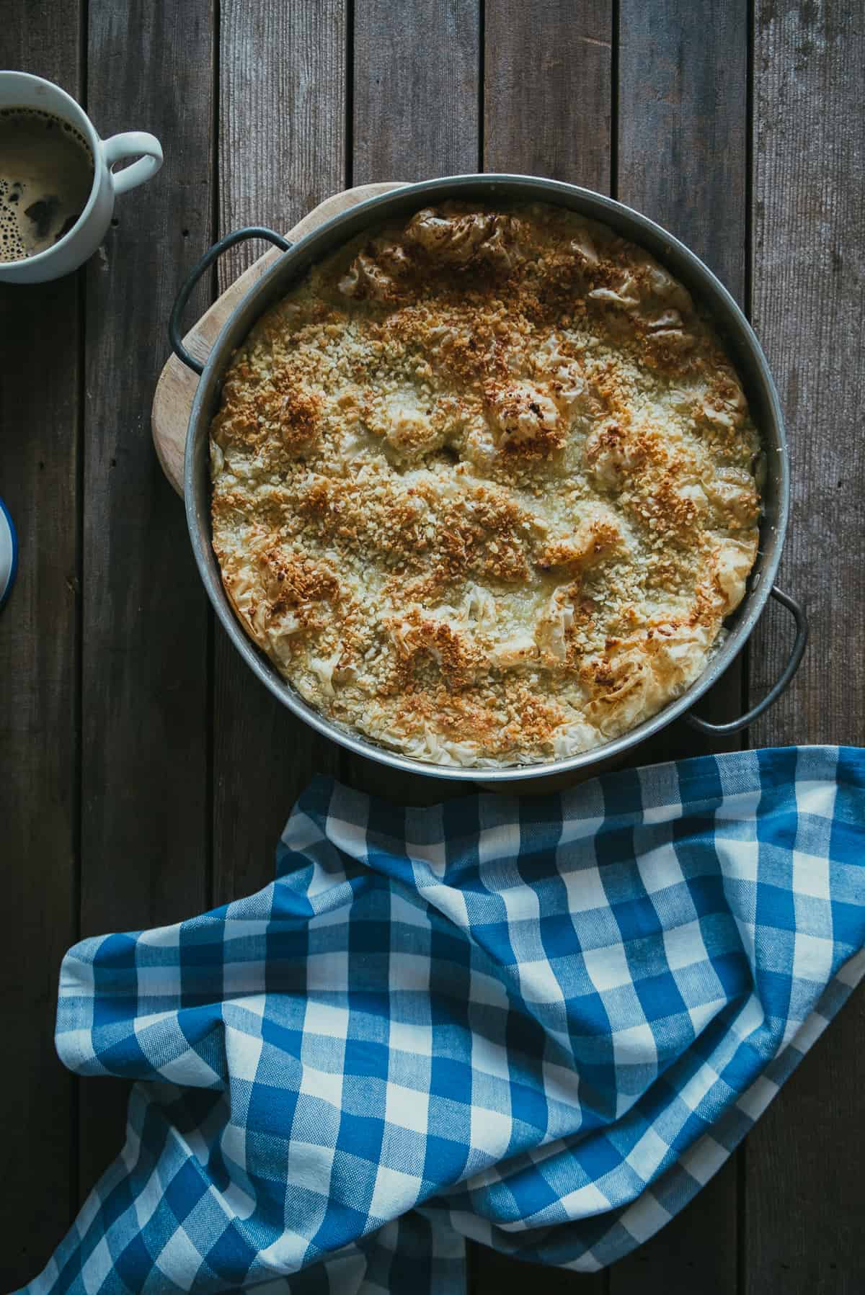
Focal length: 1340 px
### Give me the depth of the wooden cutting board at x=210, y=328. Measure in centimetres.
67.5 centimetres

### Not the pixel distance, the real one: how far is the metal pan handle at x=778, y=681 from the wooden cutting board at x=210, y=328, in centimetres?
33.7 centimetres

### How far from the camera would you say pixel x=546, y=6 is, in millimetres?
703 millimetres

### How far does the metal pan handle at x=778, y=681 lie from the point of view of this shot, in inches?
26.6 inches

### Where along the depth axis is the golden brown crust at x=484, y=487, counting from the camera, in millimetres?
636 millimetres

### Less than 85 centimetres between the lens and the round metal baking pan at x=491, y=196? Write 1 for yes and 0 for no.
1

